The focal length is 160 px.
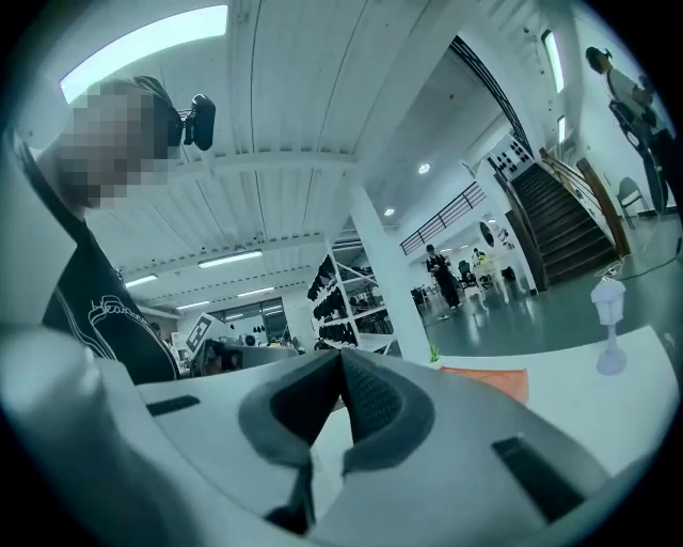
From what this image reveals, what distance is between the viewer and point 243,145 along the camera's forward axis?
123.6 cm

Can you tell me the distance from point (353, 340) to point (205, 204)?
2537 mm

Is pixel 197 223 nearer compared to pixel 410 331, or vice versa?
pixel 410 331

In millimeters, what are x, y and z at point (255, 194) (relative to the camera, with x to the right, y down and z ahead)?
(-1168, -1032, 1922)

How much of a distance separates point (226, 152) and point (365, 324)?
14.277 ft

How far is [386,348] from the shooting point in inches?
66.07

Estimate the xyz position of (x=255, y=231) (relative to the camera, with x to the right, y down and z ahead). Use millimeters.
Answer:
(-1543, -713, 2651)

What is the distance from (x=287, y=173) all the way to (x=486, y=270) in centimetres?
349.6

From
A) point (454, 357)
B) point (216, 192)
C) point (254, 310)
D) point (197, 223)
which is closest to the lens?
point (454, 357)

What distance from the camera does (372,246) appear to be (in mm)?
1897

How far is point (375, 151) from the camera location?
5.013 ft

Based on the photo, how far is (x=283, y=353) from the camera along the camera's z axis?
185 millimetres

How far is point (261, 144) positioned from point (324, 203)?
1.402 meters

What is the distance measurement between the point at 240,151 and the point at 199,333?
1.904 metres

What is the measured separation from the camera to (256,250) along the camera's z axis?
2.612 m

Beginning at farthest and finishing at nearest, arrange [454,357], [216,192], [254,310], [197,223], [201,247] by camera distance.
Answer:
[254,310] > [201,247] > [197,223] > [216,192] > [454,357]

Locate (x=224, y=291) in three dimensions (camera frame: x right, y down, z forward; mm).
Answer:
(-3245, 555, 3890)

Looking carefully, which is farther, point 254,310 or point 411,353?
point 254,310

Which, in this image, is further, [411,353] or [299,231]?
[299,231]

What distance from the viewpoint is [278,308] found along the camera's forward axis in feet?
15.461

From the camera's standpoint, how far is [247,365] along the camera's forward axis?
0.183 m

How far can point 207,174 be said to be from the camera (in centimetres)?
116.3

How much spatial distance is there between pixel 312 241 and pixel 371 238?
5.881ft
